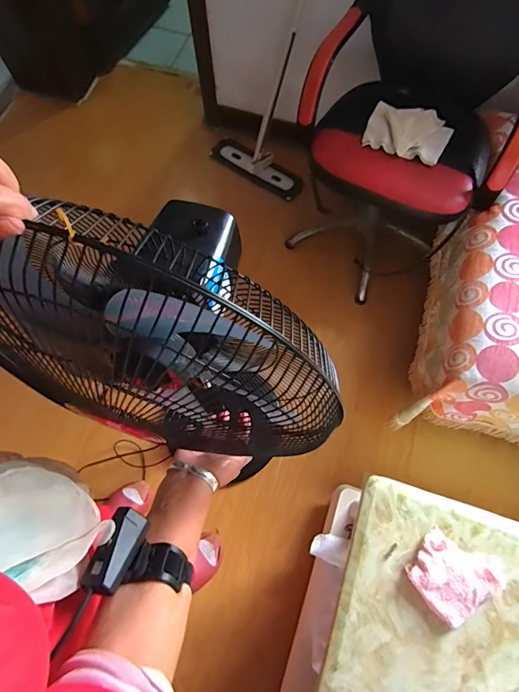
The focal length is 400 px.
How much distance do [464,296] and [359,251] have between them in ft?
1.620

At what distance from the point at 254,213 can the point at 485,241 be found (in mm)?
861

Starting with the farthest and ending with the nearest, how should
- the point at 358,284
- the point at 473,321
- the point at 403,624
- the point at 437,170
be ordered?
the point at 358,284, the point at 437,170, the point at 473,321, the point at 403,624

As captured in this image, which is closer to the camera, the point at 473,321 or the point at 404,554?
the point at 404,554

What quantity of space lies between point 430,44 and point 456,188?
414 mm

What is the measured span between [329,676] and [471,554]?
0.313m

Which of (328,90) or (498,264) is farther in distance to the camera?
(328,90)

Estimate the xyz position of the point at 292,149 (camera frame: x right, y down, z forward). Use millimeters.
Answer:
(132, -772, 1585)

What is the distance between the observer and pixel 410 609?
2.249 ft

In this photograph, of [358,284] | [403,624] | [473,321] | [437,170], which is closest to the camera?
[403,624]

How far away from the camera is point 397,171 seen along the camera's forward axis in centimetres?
110.0

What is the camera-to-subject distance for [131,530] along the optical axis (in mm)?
378

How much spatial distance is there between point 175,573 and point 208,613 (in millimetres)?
860

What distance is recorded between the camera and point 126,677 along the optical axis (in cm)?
29.3

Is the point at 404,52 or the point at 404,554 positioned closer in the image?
the point at 404,554

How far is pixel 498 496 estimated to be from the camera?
117.8 cm

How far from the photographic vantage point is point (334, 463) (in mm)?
1188

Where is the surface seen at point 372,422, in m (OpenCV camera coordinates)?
(0.340, 0.231, 1.210)

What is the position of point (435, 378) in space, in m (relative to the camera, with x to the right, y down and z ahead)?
(0.442, 0.081, 1.010)

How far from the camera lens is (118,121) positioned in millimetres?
1796

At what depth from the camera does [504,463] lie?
1.204m

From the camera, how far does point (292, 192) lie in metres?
1.608

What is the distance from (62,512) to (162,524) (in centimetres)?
11.3
